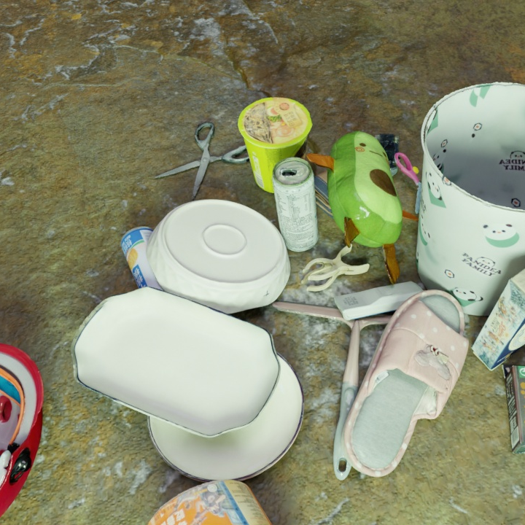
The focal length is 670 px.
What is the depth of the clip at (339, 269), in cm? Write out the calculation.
Edge pixels: (307, 290), (368, 264)
Real size ≈ 9.8 cm
Apparent size = √((368 − 307)² + (290 − 264)²) = 66 px
Depth = focal length × real size / apparent size = 670 × 9.8 / 66 = 99.5 cm
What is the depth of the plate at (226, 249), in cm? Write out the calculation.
Edge pixels: (146, 257), (289, 257)
Real size ≈ 20.3 cm
Apparent size = 289 − 146 = 143 px
Depth = focal length × real size / apparent size = 670 × 20.3 / 143 = 95.1 cm
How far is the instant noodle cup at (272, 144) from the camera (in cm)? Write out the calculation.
Edge pixels: (272, 97), (272, 193)
Real size ≈ 15.1 cm
Apparent size = 193 − 97 = 96 px
Depth = focal length × real size / apparent size = 670 × 15.1 / 96 = 105.4 cm
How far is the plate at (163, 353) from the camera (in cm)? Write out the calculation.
Edge pixels: (80, 326), (268, 399)
Real size ≈ 25.2 cm
Apparent size = √((268 − 80)² + (399 − 326)²) = 202 px
Depth = focal length × real size / apparent size = 670 × 25.2 / 202 = 83.6 cm
